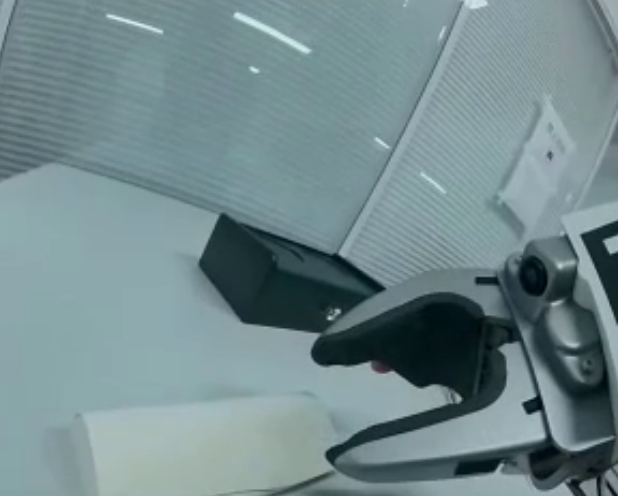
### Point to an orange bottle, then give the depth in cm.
Not in view.

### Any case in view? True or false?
True.

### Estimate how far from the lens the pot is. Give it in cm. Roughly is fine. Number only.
Can't see any pot.

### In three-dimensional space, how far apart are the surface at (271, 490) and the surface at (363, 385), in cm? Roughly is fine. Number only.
23

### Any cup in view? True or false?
False.

